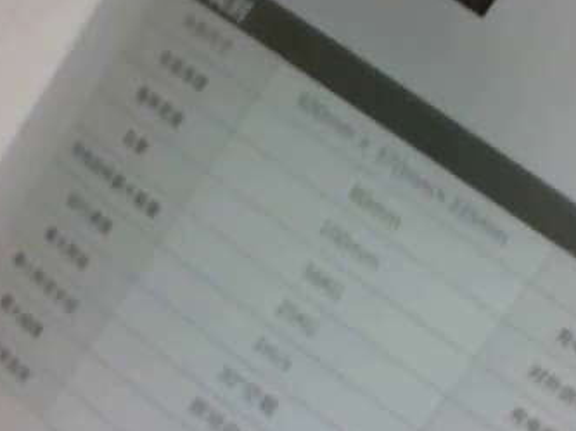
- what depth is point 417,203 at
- 19.4 cm, roughly.
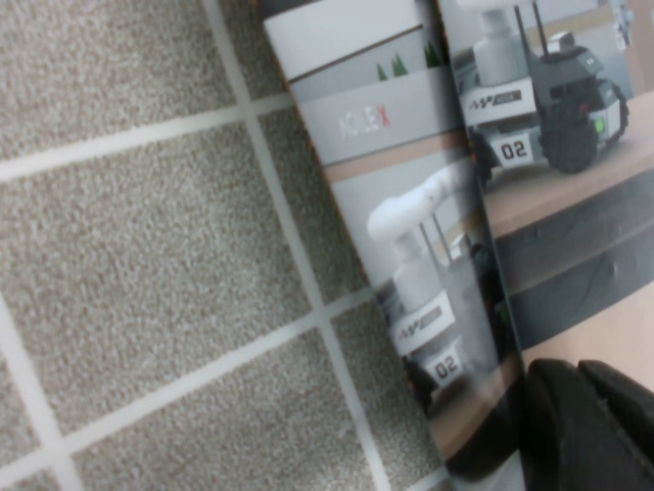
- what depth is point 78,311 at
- 7.8 cm, roughly.
